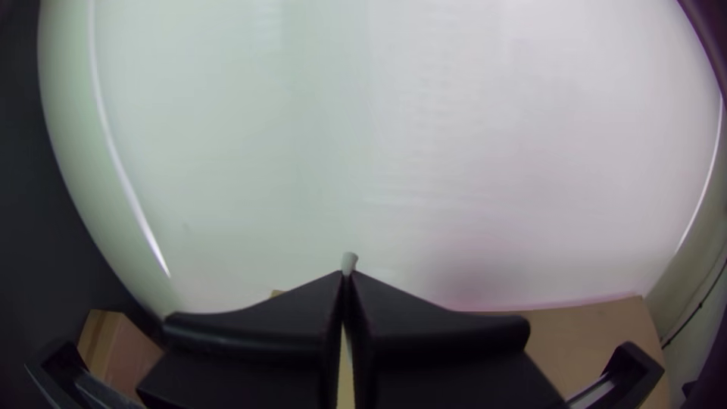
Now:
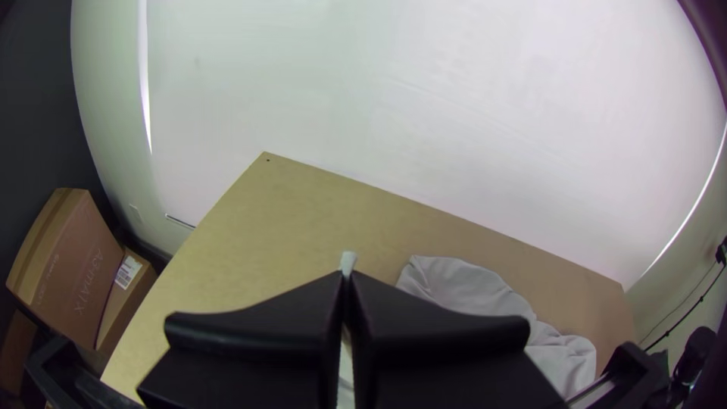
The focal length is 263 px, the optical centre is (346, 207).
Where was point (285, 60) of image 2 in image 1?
[267, 221]
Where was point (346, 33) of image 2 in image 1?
[314, 191]
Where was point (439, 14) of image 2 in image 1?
[403, 150]
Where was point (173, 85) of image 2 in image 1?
[174, 237]
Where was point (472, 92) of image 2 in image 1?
[453, 216]
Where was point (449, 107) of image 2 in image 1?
[433, 235]
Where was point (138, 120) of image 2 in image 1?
[153, 259]
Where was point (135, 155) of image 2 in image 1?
[159, 283]
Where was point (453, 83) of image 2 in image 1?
[432, 215]
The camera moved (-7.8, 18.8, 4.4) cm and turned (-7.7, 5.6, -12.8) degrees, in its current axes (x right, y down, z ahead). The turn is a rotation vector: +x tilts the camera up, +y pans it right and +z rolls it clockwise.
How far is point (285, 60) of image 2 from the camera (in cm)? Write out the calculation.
Same point in image 1: (267, 221)
Lens distortion: too large to triangulate
Depth ≈ 40.3 cm
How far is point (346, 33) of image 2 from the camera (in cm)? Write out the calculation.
Same point in image 1: (314, 191)
Lens distortion: too large to triangulate
Depth ≈ 35.8 cm
